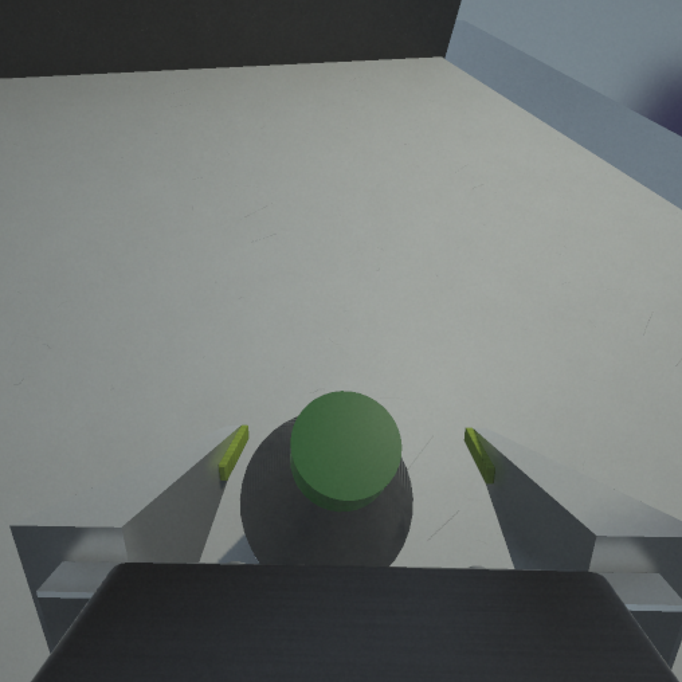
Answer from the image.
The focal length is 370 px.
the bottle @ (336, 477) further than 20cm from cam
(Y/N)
N

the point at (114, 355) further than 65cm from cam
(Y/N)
N

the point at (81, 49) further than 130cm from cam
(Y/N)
N

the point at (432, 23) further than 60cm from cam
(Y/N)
Y

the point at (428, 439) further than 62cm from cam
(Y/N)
N

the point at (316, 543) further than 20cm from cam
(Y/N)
N

